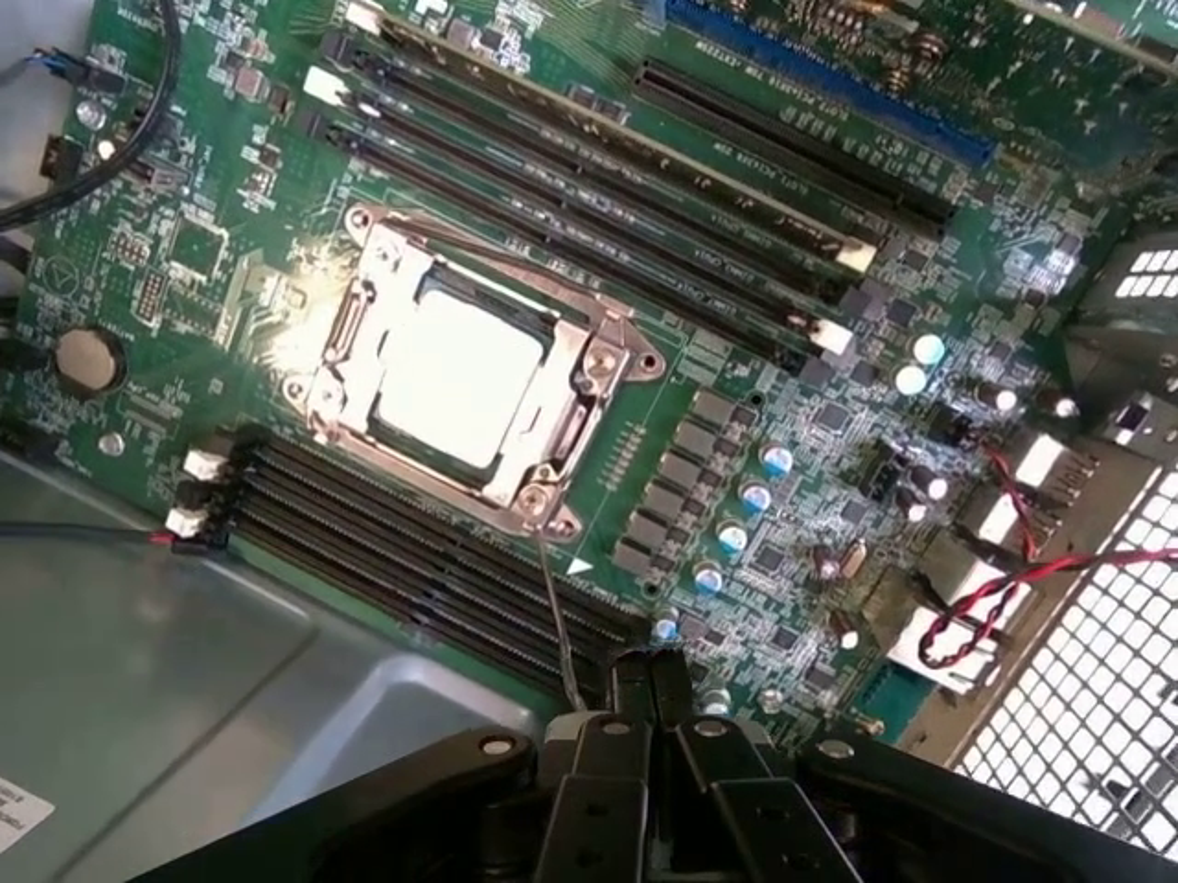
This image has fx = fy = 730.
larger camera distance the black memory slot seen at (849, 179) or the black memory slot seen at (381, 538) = black memory slot seen at (381, 538)
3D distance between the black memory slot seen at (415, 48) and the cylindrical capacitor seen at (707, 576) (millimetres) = 168
